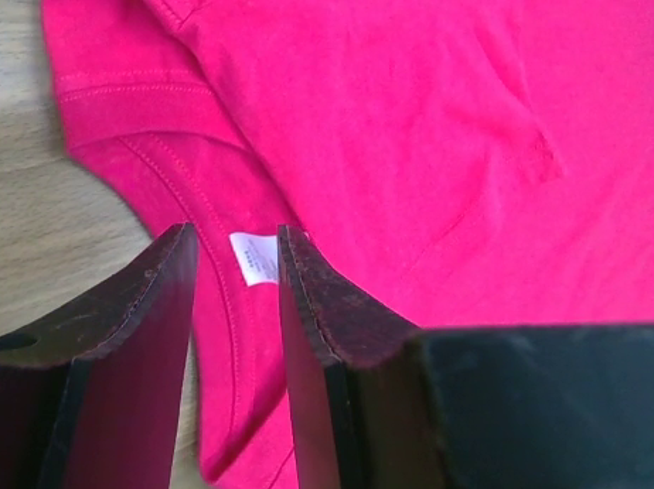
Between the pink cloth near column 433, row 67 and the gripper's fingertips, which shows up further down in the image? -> The gripper's fingertips are further down in the image.
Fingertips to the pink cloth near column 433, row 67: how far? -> I estimate 7.0 inches.
